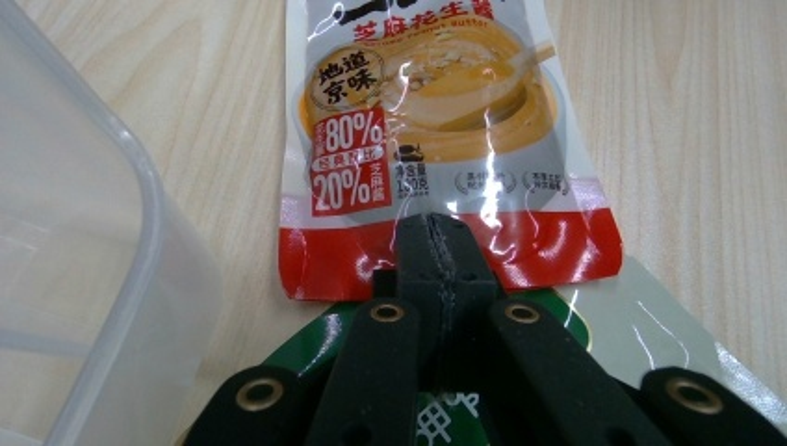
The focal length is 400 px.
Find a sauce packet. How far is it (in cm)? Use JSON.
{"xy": [433, 129], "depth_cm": 11.1}
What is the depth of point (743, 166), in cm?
12.8
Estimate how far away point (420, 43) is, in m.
0.12
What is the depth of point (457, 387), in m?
0.08
